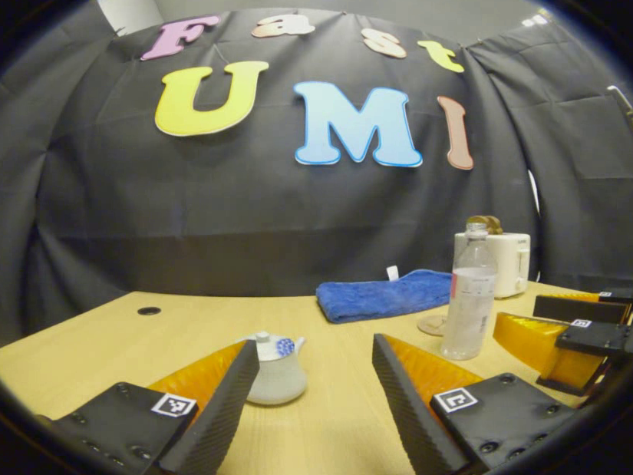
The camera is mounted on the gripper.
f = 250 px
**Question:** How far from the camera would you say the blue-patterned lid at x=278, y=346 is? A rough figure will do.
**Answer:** 23 centimeters

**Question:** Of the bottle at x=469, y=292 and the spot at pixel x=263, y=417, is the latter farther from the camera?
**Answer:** No

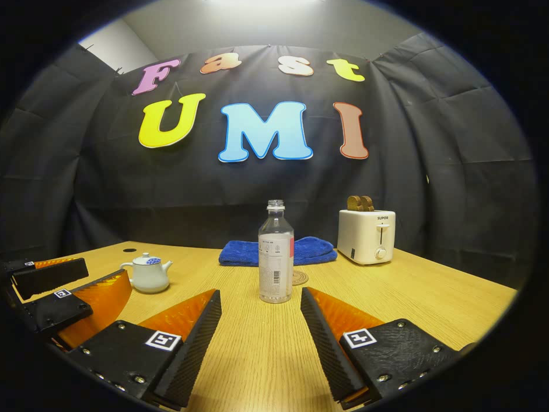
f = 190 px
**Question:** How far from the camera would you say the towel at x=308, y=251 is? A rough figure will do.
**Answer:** 53 centimeters

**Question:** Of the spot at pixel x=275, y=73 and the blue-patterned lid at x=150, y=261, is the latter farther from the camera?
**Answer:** No

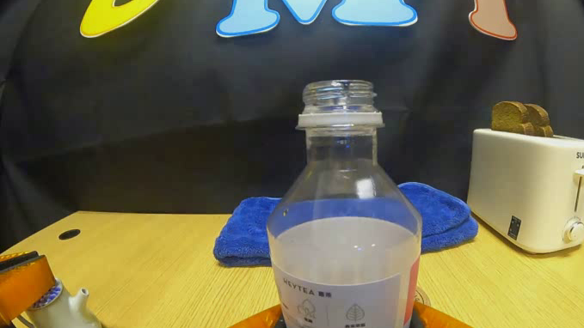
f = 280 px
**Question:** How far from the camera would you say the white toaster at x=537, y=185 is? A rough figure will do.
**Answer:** 21 centimeters

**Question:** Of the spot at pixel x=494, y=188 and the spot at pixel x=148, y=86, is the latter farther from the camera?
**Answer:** Yes

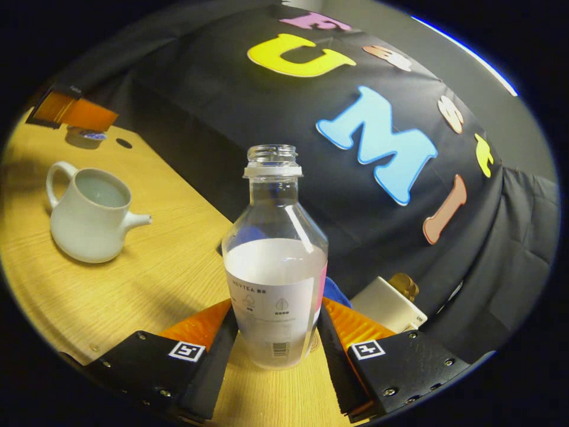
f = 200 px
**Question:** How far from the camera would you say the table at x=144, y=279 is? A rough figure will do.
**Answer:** 15 centimeters

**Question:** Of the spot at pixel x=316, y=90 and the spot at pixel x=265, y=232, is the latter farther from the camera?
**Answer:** No

